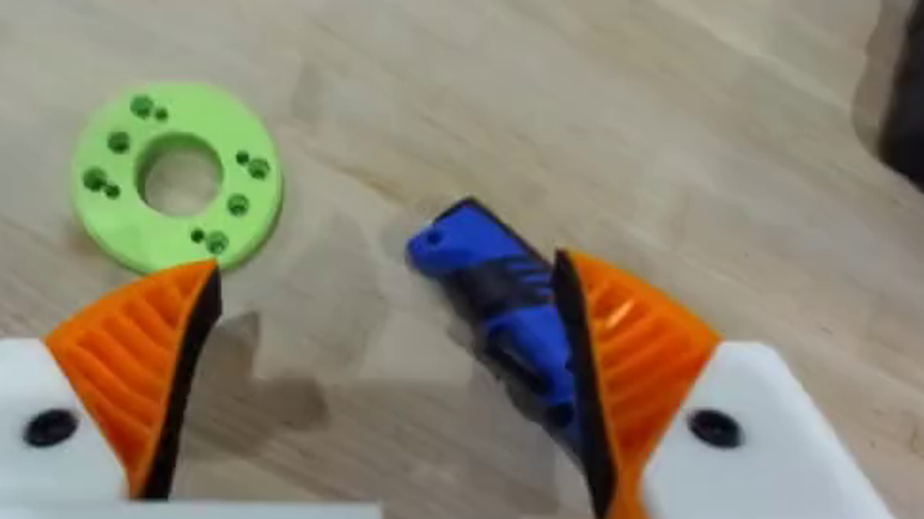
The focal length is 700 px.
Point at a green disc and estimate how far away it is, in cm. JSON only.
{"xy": [165, 115], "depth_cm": 31.4}
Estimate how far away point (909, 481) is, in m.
0.361
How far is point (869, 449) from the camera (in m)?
0.361
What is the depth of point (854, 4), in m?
0.428
